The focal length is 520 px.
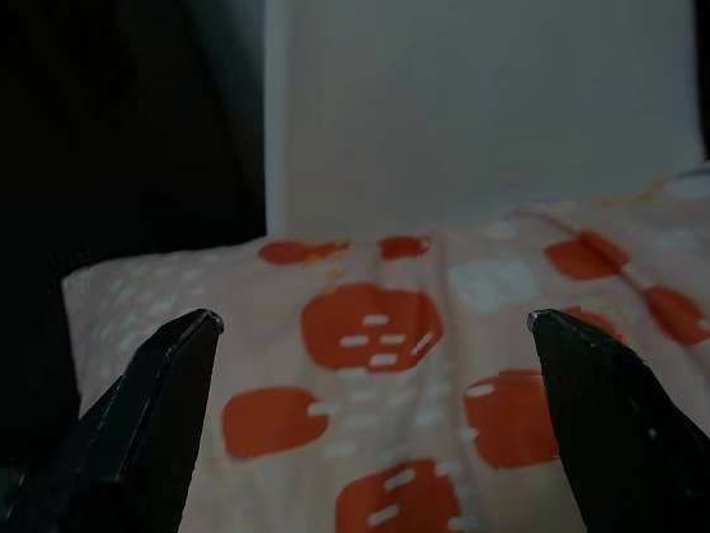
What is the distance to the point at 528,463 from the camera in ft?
0.95

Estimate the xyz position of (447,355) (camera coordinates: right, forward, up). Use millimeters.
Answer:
(55, 315, -53)

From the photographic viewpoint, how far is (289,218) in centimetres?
45.4

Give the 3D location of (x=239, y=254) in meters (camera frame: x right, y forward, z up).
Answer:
(-0.089, 0.398, 0.009)

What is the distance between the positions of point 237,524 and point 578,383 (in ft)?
0.74

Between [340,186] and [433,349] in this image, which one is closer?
[433,349]

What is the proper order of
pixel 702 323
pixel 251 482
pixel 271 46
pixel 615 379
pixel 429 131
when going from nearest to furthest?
pixel 615 379, pixel 251 482, pixel 702 323, pixel 271 46, pixel 429 131

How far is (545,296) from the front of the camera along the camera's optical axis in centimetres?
35.2

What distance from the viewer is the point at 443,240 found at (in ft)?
1.34

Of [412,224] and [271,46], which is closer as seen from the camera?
[271,46]

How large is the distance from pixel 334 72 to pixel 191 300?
20.4 cm

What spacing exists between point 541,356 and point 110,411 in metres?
0.08

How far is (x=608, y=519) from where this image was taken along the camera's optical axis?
8.0 cm

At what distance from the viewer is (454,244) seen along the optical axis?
401mm

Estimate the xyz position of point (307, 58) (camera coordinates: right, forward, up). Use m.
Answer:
(-0.036, 0.394, 0.157)

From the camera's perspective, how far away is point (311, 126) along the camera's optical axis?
418 millimetres

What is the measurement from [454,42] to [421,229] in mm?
148

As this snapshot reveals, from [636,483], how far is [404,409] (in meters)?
0.23

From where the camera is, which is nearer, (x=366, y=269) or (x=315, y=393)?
(x=315, y=393)

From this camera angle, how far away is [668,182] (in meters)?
0.43

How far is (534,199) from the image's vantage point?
462 mm

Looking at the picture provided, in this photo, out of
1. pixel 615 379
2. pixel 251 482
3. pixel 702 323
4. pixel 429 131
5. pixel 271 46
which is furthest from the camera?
pixel 429 131

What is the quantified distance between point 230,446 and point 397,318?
128mm
